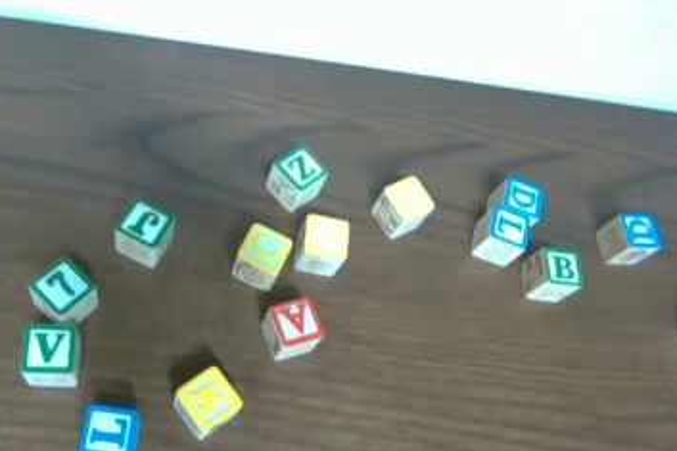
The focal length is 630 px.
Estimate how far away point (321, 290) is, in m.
0.447
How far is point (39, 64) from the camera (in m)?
0.471
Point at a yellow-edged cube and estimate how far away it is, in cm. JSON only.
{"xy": [265, 248], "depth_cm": 41.7}
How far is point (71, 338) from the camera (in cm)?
37.0
